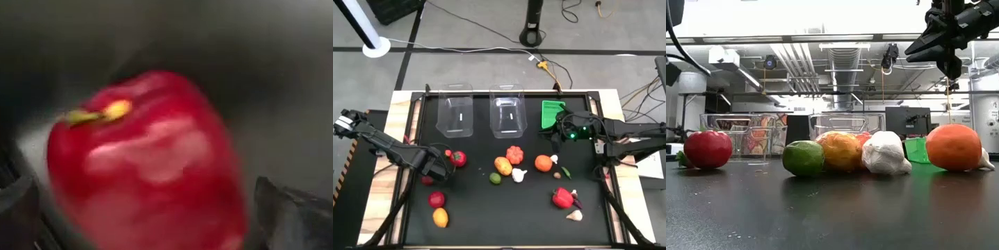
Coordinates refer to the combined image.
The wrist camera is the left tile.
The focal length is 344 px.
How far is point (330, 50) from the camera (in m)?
0.14
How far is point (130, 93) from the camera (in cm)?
12.6
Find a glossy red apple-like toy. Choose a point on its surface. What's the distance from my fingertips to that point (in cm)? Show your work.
Where the fingertips would meet: at (150, 190), depth ≈ 11.0 cm
Glossy red apple-like toy: at (147, 191), depth ≈ 11.5 cm
Forward = object depth − fingertip depth = 11.5 − 11.0 = 0.5 cm
Right of the fingertips ≈ 0.0 cm
Down from the fingertips ≈ 0.1 cm
Distance = √(forward² + right² + down²) = √(0.5² + 0.0² + 0.1²) = 0.5 cm
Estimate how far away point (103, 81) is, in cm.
16.2
